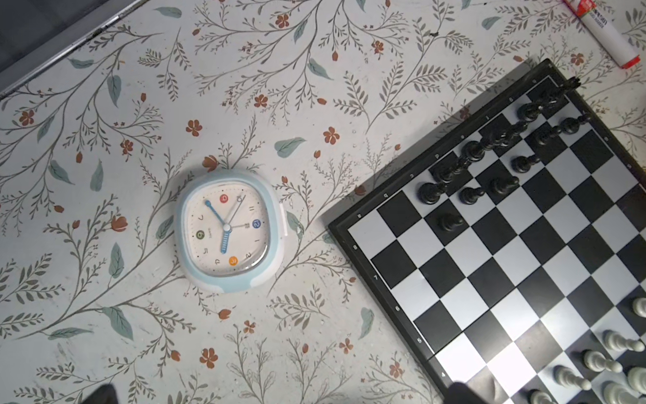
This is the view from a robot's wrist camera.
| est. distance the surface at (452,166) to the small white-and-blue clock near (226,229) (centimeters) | 21 |
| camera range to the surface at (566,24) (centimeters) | 41 |
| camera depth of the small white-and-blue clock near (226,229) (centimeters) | 28 |
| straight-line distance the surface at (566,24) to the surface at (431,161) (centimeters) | 23 |
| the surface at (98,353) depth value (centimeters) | 28 |
